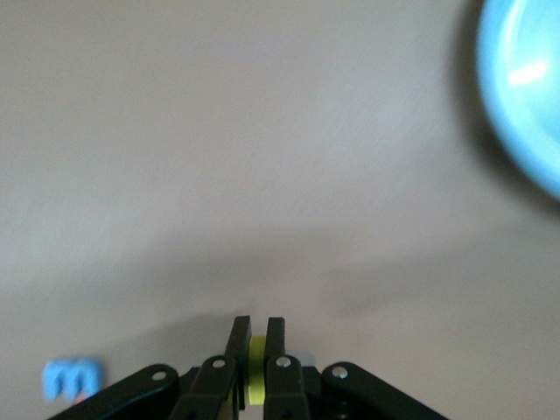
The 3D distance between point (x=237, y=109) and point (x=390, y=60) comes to 10.3 cm.
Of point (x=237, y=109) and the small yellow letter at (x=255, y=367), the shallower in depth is the small yellow letter at (x=255, y=367).
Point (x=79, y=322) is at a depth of 23.4 cm.
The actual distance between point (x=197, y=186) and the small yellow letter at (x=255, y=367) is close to 12.8 cm.
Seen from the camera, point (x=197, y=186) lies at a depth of 22.5 cm.
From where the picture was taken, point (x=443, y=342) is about 22.2 cm away.
